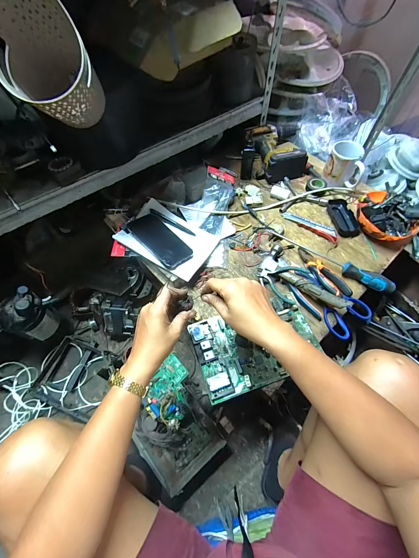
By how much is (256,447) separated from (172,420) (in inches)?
10.29

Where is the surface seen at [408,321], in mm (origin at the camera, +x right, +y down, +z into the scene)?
(617, 131, 766)

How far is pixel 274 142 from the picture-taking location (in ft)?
2.569

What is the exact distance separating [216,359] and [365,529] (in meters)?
0.304

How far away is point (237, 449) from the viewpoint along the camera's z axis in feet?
2.271

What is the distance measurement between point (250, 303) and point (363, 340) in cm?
65.7

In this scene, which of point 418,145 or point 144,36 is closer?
point 144,36

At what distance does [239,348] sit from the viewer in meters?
0.507

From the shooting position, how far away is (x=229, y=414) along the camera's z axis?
2.374 feet

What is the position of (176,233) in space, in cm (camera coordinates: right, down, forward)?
(-8.2, -11.2, 61.5)

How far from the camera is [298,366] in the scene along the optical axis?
1.033 ft

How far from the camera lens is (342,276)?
1.928 feet

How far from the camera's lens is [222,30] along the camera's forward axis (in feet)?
1.725

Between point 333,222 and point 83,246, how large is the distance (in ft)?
2.479

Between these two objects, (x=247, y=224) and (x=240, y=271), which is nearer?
(x=240, y=271)

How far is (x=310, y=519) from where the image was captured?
0.358 m

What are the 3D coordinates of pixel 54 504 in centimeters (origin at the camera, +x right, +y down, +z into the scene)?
(-16.4, 23.8, 26.2)

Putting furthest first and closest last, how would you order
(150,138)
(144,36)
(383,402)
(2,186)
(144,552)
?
(150,138) > (2,186) > (144,36) > (144,552) > (383,402)

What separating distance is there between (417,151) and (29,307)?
121.2 centimetres

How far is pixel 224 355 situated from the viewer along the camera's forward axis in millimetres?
499

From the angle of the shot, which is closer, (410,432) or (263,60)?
(410,432)

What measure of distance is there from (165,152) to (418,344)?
3.013 feet

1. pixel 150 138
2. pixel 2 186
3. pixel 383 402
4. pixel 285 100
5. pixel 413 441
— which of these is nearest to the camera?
pixel 413 441
